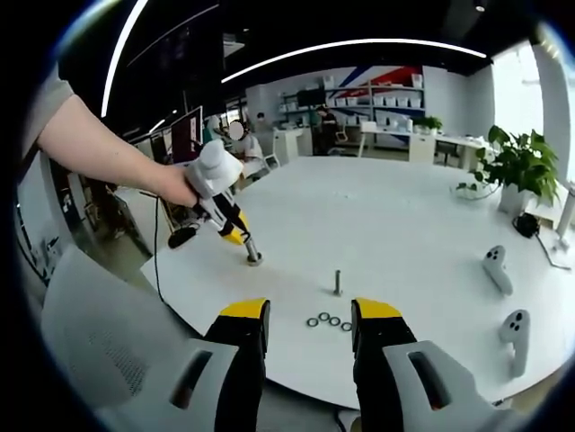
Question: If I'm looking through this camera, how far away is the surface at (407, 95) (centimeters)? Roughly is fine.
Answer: About 384 cm from the camera.

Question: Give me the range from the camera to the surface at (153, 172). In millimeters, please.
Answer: 220 mm or so.

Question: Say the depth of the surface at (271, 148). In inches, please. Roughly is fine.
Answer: I'd say 120 in.

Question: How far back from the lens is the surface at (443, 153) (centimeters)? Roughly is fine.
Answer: I'd estimate 307 cm.

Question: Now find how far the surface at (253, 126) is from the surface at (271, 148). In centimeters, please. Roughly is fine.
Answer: Best guess: 330 cm.

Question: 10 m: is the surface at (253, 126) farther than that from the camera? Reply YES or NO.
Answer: NO

